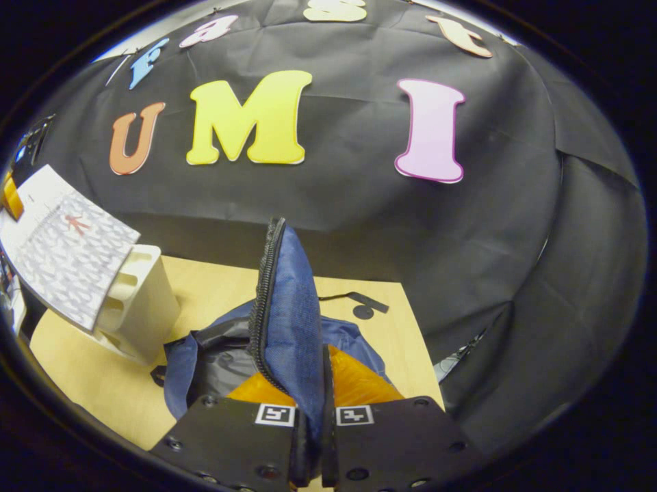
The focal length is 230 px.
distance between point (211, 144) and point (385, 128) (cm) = 47.1
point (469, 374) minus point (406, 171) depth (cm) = 22.3
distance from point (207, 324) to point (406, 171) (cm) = 65.7
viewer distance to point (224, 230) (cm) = 64.0
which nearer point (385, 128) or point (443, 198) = point (385, 128)
